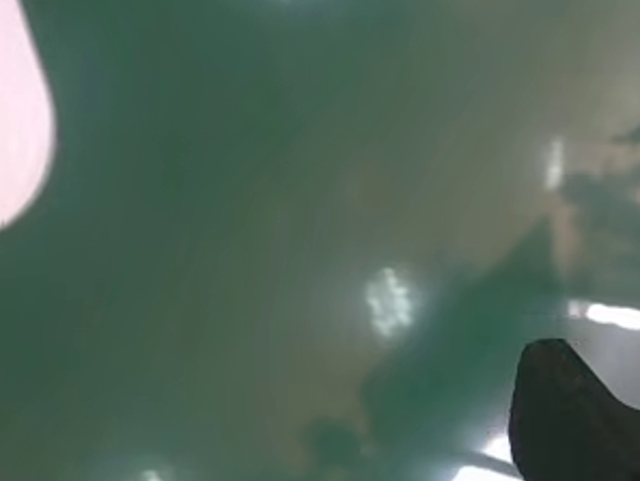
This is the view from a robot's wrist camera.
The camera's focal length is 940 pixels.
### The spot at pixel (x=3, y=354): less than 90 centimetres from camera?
Yep

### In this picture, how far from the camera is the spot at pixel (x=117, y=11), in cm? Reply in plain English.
From the lens, the spot at pixel (x=117, y=11) is about 49.8 centimetres away.

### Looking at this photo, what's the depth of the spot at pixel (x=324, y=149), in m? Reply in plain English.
The distance between the lens and the spot at pixel (x=324, y=149) is 0.640 metres.

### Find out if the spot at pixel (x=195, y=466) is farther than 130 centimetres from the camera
Nope

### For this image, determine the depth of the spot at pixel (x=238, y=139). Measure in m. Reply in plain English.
From where the picture was taken, the spot at pixel (x=238, y=139) is about 0.574 metres away.

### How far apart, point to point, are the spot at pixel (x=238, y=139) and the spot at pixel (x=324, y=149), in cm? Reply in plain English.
The segment joining the spot at pixel (x=238, y=139) and the spot at pixel (x=324, y=149) has a length of 8.4 centimetres.

